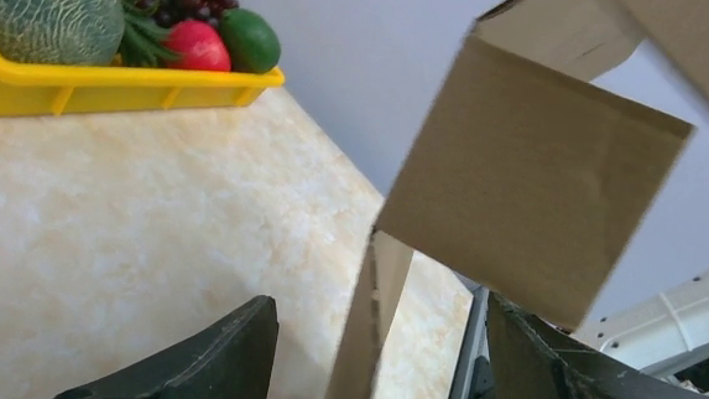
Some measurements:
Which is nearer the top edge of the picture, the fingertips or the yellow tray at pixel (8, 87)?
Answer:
The yellow tray at pixel (8, 87) is nearer the top of the picture than the fingertips.
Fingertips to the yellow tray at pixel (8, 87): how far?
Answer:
The fingertips are 14.6 inches from the yellow tray at pixel (8, 87).
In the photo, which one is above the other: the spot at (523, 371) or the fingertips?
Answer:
In the photo, the fingertips are above the spot at (523, 371).
